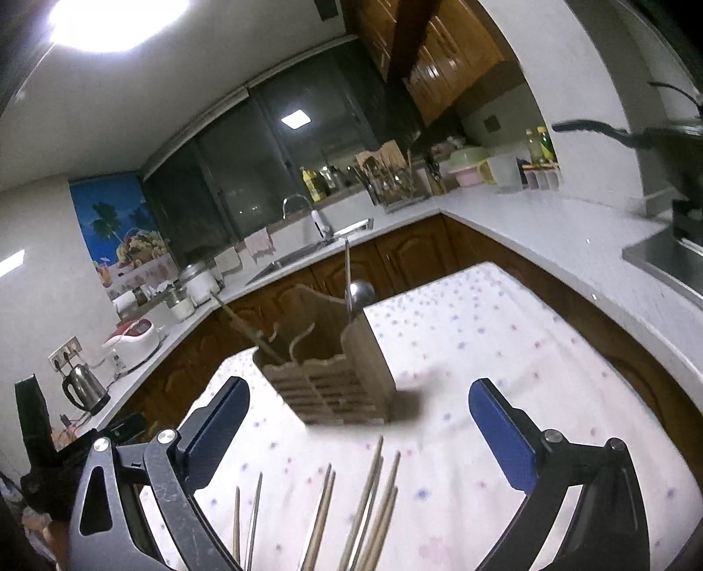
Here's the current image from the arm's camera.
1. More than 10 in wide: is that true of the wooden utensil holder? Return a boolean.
False
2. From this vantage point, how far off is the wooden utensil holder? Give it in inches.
Approx. 11.8 in
